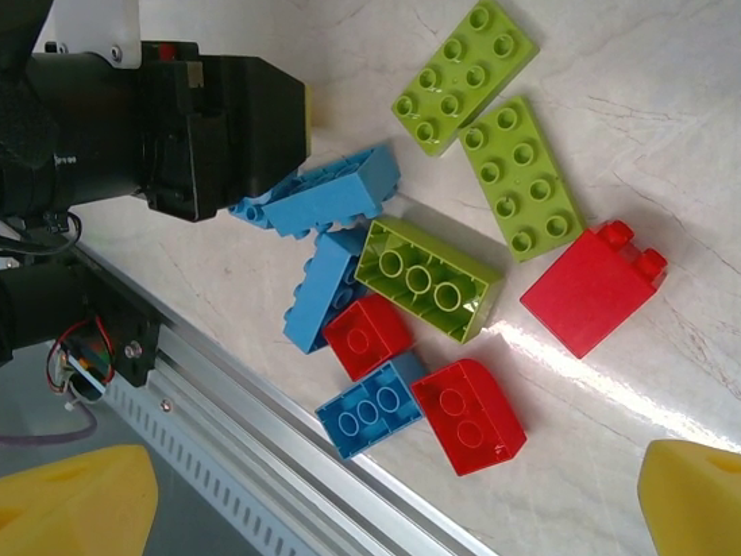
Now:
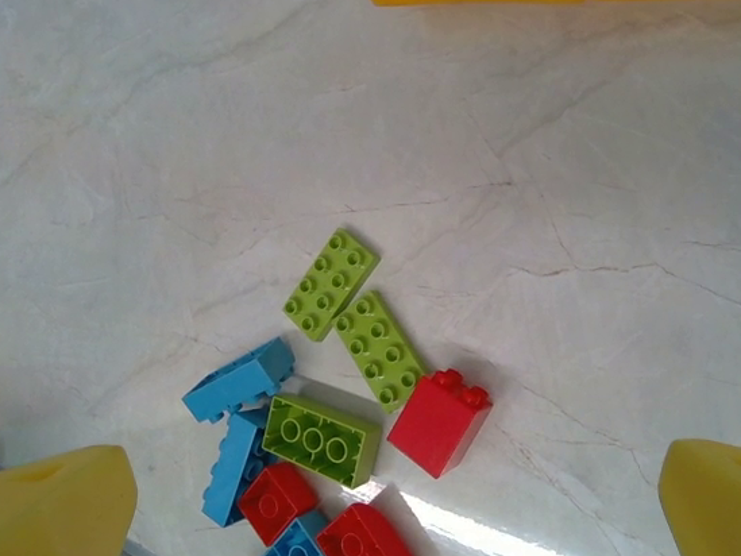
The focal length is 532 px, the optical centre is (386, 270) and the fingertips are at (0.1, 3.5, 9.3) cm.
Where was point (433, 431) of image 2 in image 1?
[587, 302]
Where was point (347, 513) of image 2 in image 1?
[452, 368]
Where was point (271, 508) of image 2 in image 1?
[361, 343]
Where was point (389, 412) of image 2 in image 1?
[520, 260]
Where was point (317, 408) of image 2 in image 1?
[427, 242]
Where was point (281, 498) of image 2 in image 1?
[373, 335]
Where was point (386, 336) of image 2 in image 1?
[534, 164]
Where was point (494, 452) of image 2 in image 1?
[653, 332]
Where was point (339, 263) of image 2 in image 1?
[480, 51]
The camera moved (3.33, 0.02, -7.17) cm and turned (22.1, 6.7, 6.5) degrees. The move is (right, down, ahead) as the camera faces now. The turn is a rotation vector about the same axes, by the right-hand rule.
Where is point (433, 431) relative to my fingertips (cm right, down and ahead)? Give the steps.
Same point in image 1: (587, 302)
Lens distortion: small
Without the rotation = (587, 302) rotated by (-22.1, -6.7, -6.5) degrees = (548, 496)
Disparity in x = 548 - 433 = 115 px
Pixels from centre = 548 - 386 = 162 px
Depth = (focal length · move right - pixels from centre · move ahead) / disparity = (532 · 3.33 - 162 · (-7.17)) / 115 = (1771.56 - (-1161.54)) / 115 = 2933.1 / 115 = 25.5 cm
Right of the camera = (x - centre x) · depth / focal length = (433 - 386) · 25.5 / 532 = 2.3 cm
Down from the camera = (y - centre y) · depth / focal length = (431 - 270) · 25.5 / 532 = 7.7 cm
From the fingertips = (right, down, depth) - fingertips = (2.3, 7.7, 25.5) - (0.1, 3.5, 9.3) = (2.2, 4.2, 16.2) cm
Between the fingers? no
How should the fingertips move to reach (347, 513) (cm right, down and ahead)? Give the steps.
Same point in image 1: (452, 368)
Lens distortion: small
Without the rotation = (452, 368) rotated by (-22.1, -6.7, -6.5) degrees = (420, 600)
Disparity in y = 600 - 513 = 87 px
Pixels from centre = 600 - 270 = 330 px
Depth = (focal length · move down - pixels from centre · move ahead) / disparity = (532 · 0.02 - 330 · (-7.17)) / 87 = (10.64 - (-2366.1)) / 87 = 2376.74 / 87 = 27.3 cm
Right of the camera = (x - centre x) · depth / focal length = (347 - 386) · 27.3 / 532 = -2.0 cm
Down from the camera = (y - centre y) · depth / focal length = (513 - 270) · 27.3 / 532 = 12.5 cm
From the fingertips = (right, down, depth) - fingertips = (-2.0, 12.5, 27.3) - (0.1, 3.5, 9.3) = (-2.1, 9.0, 18.0) cm
Between the fingers? no
